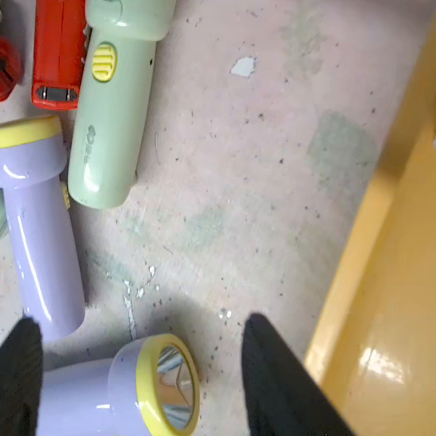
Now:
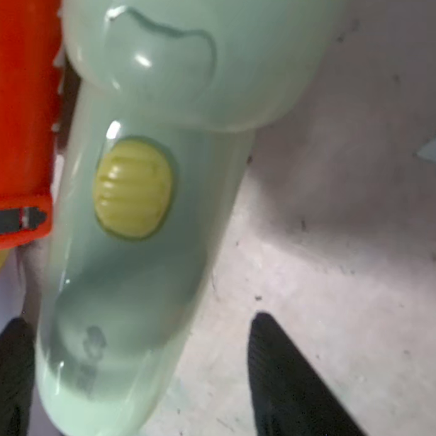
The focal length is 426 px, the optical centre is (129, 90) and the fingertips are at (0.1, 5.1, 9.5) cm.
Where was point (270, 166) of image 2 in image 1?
[175, 85]
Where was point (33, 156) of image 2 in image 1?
[73, 68]
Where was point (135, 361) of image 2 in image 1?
[107, 138]
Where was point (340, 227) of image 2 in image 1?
[207, 112]
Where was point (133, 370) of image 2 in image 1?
[107, 144]
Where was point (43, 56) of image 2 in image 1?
[79, 29]
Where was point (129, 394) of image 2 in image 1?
[103, 158]
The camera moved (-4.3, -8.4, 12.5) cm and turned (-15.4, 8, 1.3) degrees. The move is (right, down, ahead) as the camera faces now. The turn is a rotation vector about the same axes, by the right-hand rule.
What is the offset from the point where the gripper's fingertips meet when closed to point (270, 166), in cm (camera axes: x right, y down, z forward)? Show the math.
In image 1: (175, 85)
Lens distortion: small
With the camera's turn undone = (175, 85) rotated by (15.4, -8, -1.3) degrees = (114, -33)
Shift in y = -33 − 166 = -199 px
Pixels from centre = -33 − 90 = -123 px
Depth = (focal length × move down − pixels from centre × move ahead) / shift = (426 × (-8.4) − (-123) × 12.5) / (-199) = (-3578.4 − (-1537.5)) / (-199) = -2040.9 / (-199) = 10.3 cm
Right of the camera = (x − centre x) × depth / focal length = (270 − 129) × 10.3 / 426 = 3.4 cm
Down from the camera = (y − centre y) × depth / focal length = (166 − 90) × 10.3 / 426 = 1.8 cm
From the fingertips = (right, down, depth) − fingertips = (3.4, 1.8, 10.3) − (0.1, 5.1, 9.5) = (3.3, -3.3, 0.8) cm
Would closing now pinch that exact spot? no
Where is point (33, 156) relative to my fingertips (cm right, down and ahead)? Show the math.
In image 1: (73, 68)
Lens distortion: small
With the camera's turn undone = (73, 68) rotated by (15.4, -8, -1.3) degrees = (4, -52)
Shift in y = -52 − 156 = -208 px
Pixels from centre = -52 − 90 = -142 px
Depth = (focal length × move down − pixels from centre × move ahead) / shift = (426 × (-8.4) − (-142) × 12.5) / (-208) = (-3578.4 − (-1775)) / (-208) = -1803.4 / (-208) = 8.7 cm
Right of the camera = (x − centre x) × depth / focal length = (33 − 129) × 8.7 / 426 = -2.0 cm
Down from the camera = (y − centre y) × depth / focal length = (156 − 90) × 8.7 / 426 = 1.3 cm
From the fingertips = (right, down, depth) − fingertips = (-2.0, 1.3, 8.7) − (0.1, 5.1, 9.5) = (-2.1, -3.8, -0.8) cm
Would closing now pinch that exact spot? no
